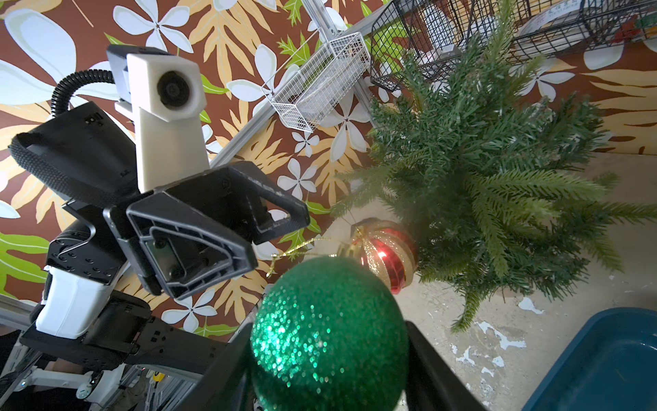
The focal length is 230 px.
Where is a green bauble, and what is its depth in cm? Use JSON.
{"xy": [329, 340], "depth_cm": 6.7}
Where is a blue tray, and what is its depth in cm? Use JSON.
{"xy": [598, 373], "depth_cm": 29.2}
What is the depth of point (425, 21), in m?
0.500
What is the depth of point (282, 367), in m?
0.068
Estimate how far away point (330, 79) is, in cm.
60.2
